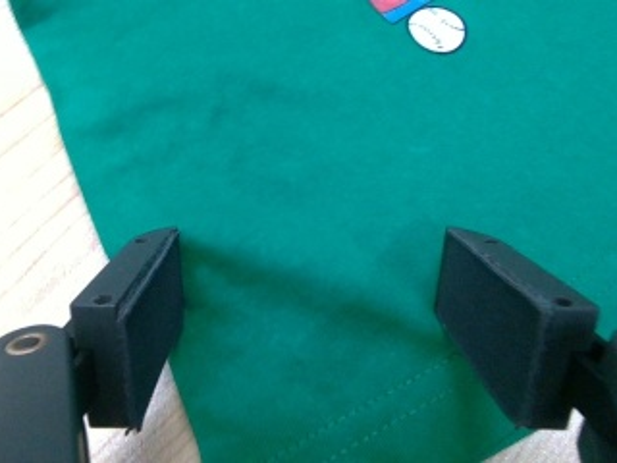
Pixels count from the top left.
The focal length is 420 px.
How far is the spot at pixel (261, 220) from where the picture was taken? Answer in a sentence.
The picture puts the spot at pixel (261, 220) at a depth of 127 mm.

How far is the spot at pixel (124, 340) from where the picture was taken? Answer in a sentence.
The picture puts the spot at pixel (124, 340) at a depth of 67 mm.

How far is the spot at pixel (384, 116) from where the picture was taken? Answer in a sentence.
The picture puts the spot at pixel (384, 116) at a depth of 151 mm.

